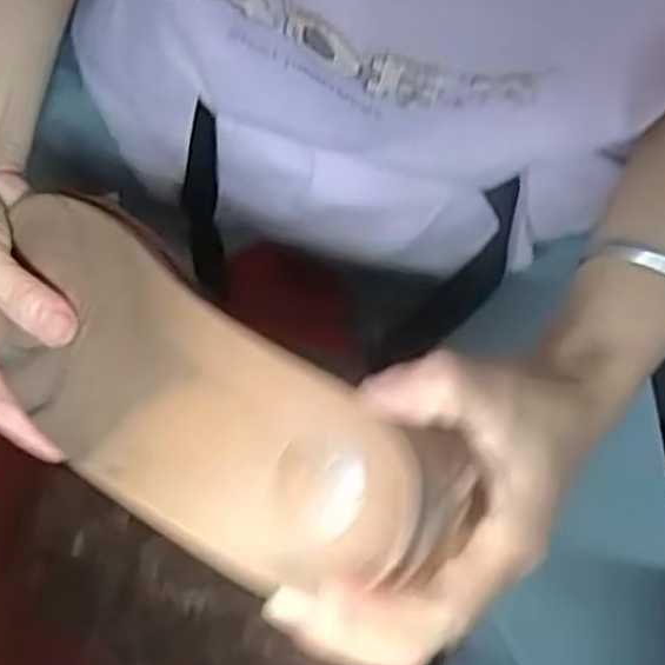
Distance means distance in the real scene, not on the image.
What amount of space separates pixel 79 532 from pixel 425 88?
33.09 inches

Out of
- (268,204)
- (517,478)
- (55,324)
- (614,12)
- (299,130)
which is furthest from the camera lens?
(268,204)

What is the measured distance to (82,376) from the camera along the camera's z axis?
1.211 feet

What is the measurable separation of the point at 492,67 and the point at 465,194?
136 mm

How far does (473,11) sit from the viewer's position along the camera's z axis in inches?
11.31

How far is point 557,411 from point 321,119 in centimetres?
17.3

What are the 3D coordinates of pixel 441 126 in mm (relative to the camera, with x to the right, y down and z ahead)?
(46, -86, 372)

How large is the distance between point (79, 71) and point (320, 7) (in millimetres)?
272

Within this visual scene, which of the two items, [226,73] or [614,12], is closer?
[614,12]

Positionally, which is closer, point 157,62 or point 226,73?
point 226,73

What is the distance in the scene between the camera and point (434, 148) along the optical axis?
405mm

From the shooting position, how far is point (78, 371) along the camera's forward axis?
0.372 meters

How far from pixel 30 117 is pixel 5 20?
47mm

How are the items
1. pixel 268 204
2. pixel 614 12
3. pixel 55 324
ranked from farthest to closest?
pixel 268 204 > pixel 55 324 > pixel 614 12

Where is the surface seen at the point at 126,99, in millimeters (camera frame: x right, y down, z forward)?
(-122, -138, 516)

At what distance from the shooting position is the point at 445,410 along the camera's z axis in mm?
290

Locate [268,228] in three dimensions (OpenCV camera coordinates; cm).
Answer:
(-3.7, -6.1, 51.7)

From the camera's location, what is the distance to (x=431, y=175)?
43.5 cm

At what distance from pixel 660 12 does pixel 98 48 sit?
349mm

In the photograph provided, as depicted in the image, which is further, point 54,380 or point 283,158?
point 283,158

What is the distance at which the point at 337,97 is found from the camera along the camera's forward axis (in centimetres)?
37.1

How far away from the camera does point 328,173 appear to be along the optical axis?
1.482 feet

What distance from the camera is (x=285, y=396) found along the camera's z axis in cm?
30.4
